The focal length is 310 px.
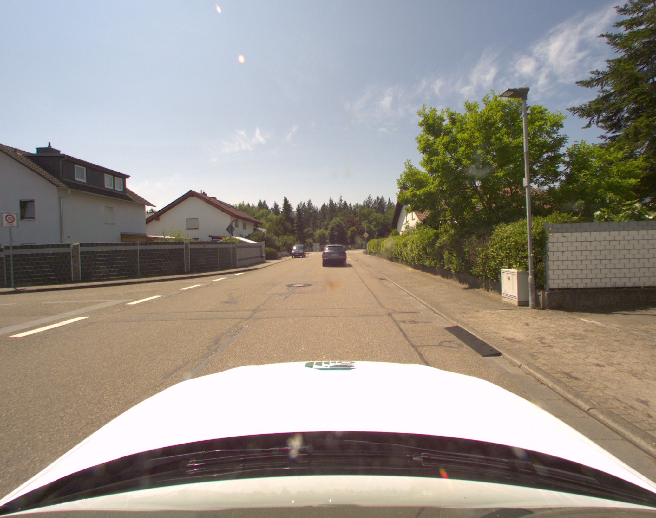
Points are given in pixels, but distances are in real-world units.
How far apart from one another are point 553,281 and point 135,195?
103 feet

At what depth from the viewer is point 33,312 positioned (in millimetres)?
7530

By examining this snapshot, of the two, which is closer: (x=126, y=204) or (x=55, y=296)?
(x=55, y=296)

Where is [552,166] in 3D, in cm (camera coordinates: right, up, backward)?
(784, 318, -1065)

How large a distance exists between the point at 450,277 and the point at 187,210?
109 ft

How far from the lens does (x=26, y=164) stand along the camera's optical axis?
1873 centimetres

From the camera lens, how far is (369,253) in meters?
42.4

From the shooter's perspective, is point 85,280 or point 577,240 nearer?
point 577,240

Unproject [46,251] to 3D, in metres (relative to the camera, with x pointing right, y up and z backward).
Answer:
(-13.50, 0.38, -14.68)

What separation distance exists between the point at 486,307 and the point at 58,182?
24.6 metres

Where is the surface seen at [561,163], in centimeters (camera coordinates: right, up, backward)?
(884, 359, -1152)

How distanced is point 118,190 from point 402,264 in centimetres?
2415

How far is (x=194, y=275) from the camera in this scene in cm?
1687

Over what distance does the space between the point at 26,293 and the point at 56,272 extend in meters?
3.84

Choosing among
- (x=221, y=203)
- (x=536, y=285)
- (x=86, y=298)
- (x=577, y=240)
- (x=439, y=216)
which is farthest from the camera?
(x=221, y=203)

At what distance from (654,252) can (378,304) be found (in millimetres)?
6050

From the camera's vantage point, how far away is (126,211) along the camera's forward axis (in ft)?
84.9

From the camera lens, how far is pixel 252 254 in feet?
92.2

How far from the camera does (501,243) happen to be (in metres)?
7.85

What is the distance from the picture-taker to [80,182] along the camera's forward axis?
2174cm

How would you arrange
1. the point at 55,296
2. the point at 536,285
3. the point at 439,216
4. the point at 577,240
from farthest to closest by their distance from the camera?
the point at 439,216 → the point at 55,296 → the point at 536,285 → the point at 577,240

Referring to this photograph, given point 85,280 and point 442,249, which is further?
point 85,280

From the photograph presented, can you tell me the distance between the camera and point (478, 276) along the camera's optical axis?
9.47m
